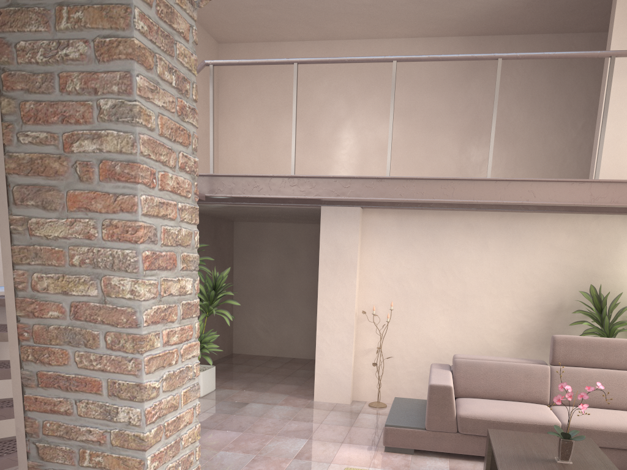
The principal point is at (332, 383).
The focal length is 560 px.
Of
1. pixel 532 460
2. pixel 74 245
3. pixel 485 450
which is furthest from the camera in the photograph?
pixel 485 450

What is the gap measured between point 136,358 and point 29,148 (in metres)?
0.66

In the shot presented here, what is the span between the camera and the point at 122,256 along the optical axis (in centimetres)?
158

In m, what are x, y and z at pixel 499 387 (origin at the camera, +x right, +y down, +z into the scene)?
(1.42, 0.04, 4.69)

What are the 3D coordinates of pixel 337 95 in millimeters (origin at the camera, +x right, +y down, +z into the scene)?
(62, -3745, 7228)

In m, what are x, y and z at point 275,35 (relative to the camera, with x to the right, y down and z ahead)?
(-0.72, -4.41, 7.05)

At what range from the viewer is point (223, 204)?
591 centimetres

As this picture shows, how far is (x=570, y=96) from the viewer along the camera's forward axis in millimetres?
6721

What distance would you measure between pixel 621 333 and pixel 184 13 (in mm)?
5025

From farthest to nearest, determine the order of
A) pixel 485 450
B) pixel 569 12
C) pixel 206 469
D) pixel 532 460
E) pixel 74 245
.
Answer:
pixel 569 12 → pixel 485 450 → pixel 206 469 → pixel 532 460 → pixel 74 245

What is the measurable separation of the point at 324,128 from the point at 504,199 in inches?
138

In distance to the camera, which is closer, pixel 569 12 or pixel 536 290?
pixel 536 290

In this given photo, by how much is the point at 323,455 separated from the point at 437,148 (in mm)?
4752

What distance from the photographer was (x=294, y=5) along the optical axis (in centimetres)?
620

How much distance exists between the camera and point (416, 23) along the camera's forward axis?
21.4 feet

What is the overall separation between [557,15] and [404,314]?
3.79m

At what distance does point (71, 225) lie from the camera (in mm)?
1597

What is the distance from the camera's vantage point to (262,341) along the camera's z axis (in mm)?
8712

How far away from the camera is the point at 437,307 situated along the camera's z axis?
5.74 m

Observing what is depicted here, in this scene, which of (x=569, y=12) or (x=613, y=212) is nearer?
(x=613, y=212)

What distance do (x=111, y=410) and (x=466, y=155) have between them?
660cm

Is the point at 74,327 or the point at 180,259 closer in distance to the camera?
the point at 74,327

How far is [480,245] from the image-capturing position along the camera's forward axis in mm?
5542
